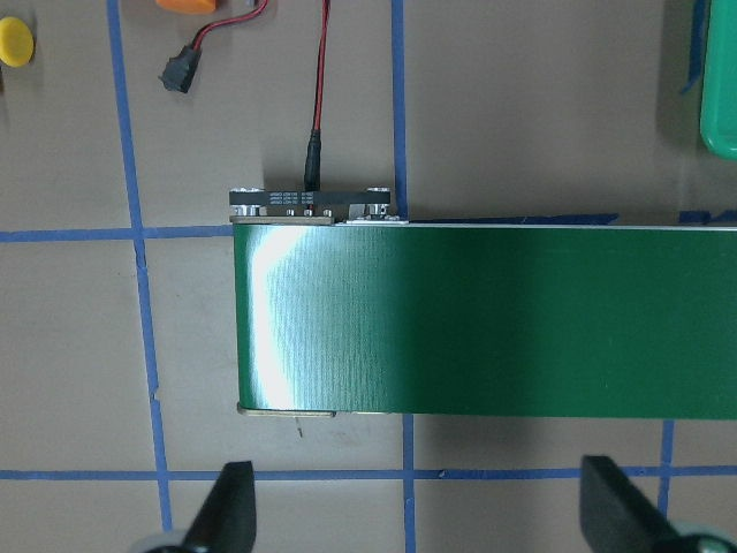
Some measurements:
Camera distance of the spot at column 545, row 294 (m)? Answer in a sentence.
The spot at column 545, row 294 is at a depth of 0.402 m.
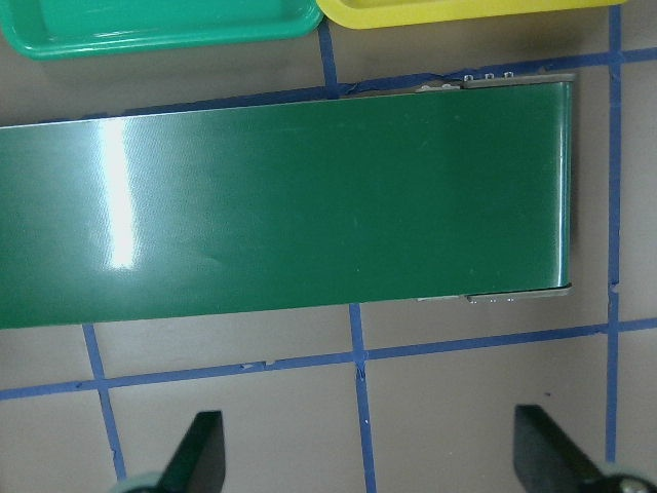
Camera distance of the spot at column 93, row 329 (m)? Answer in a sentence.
The spot at column 93, row 329 is at a depth of 0.441 m.
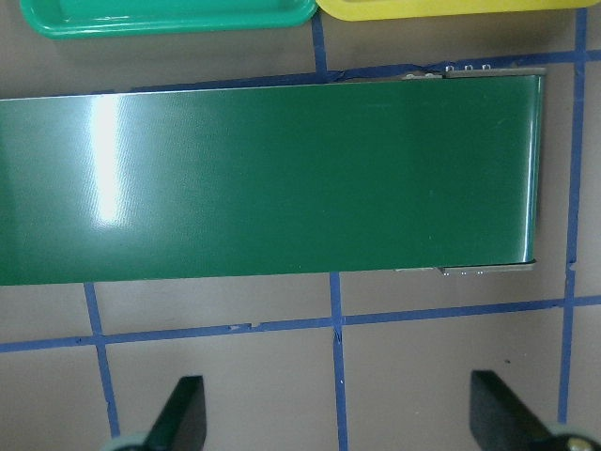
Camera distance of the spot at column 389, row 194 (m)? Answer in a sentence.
The spot at column 389, row 194 is at a depth of 0.352 m.
